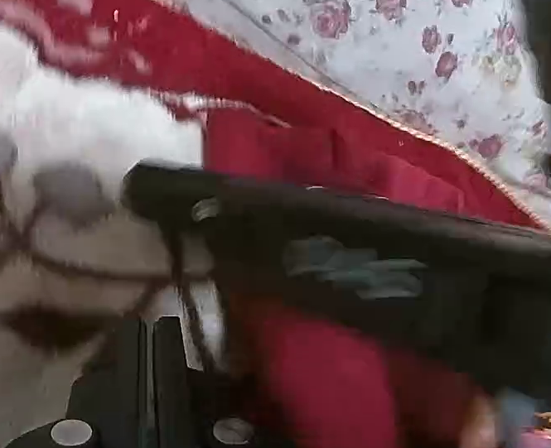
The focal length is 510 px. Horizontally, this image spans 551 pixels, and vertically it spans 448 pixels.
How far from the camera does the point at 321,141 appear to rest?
24.6 centimetres

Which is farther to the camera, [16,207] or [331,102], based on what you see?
[331,102]

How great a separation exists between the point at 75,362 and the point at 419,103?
325 mm

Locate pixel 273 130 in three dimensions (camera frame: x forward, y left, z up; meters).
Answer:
(0.236, 0.000, 0.043)

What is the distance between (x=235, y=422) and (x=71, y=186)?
104 mm

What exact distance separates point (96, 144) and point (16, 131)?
0.030m

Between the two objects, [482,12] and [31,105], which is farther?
[482,12]

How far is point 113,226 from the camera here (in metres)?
0.157

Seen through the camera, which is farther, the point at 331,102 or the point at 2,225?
the point at 331,102

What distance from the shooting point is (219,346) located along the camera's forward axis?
0.154m

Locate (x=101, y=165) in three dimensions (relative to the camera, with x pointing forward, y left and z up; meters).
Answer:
(0.170, 0.060, 0.021)

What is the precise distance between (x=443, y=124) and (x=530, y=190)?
128 millimetres

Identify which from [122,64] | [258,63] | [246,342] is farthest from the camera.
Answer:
[258,63]

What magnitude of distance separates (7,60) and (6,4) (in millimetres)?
40

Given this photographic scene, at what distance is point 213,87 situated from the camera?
251 millimetres

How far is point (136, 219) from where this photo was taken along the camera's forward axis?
0.164 meters

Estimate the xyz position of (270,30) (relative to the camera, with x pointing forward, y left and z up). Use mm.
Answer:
(323, -1, 128)

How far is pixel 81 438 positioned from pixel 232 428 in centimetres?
2.6

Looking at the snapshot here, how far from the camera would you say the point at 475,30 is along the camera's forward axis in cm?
35.0

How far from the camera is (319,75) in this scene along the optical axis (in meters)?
0.348

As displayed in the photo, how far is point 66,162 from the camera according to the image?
0.529ft

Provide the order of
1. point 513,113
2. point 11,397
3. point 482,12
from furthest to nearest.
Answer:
point 513,113 > point 482,12 > point 11,397

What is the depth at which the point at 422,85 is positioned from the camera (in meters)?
0.365
